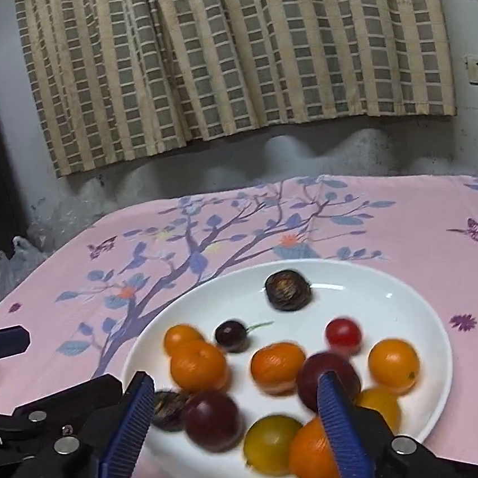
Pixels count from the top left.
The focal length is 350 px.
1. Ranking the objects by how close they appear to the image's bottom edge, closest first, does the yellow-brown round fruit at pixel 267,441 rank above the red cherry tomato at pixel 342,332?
Yes.
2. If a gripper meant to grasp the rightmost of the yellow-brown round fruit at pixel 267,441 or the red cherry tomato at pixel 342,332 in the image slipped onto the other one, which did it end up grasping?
The yellow-brown round fruit.
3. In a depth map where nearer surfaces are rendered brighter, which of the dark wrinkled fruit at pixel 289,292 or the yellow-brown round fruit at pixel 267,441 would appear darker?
The dark wrinkled fruit.
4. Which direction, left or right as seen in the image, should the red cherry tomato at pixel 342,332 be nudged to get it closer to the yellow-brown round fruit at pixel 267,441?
Left.
